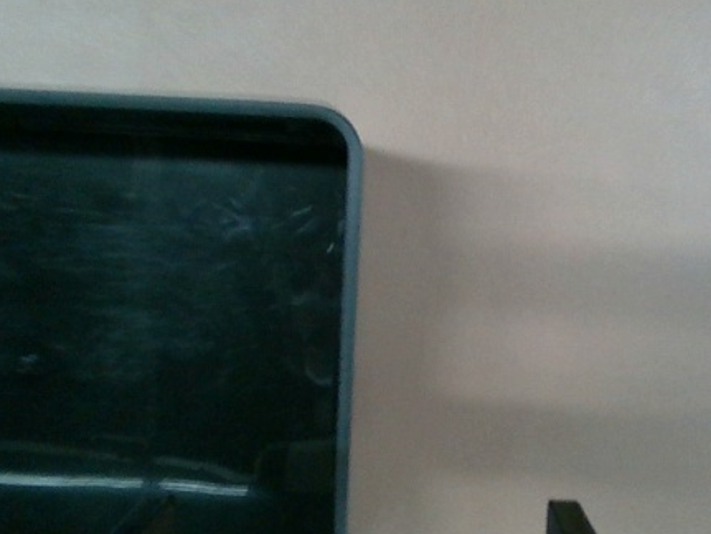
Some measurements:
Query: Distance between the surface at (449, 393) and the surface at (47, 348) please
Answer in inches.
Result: 7.7in
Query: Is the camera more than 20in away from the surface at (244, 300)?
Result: no
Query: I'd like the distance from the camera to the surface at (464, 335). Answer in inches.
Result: It's about 11.9in away.
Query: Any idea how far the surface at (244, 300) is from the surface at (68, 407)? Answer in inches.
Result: That's roughly 4.1in.
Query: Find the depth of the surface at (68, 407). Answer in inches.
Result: Approximately 12.7in.
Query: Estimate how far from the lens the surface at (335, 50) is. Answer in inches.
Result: 11.1in, roughly.
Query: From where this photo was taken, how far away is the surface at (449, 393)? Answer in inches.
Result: 12.1in from the camera.
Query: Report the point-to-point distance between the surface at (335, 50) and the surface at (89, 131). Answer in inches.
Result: They're about 4.5in apart.
